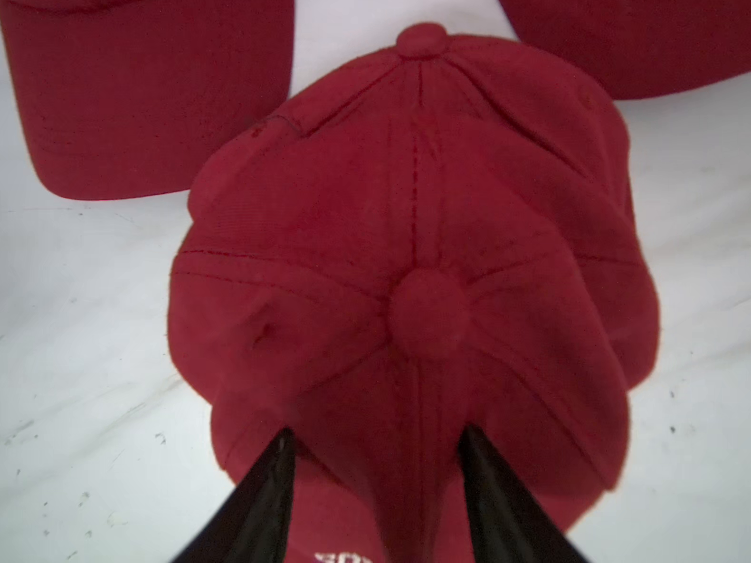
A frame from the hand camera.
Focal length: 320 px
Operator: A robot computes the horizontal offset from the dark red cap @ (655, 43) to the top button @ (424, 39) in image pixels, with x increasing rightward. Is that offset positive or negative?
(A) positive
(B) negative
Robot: (B) negative
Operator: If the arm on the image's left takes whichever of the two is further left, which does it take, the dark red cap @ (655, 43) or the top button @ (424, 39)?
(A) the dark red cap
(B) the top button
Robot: (B) the top button
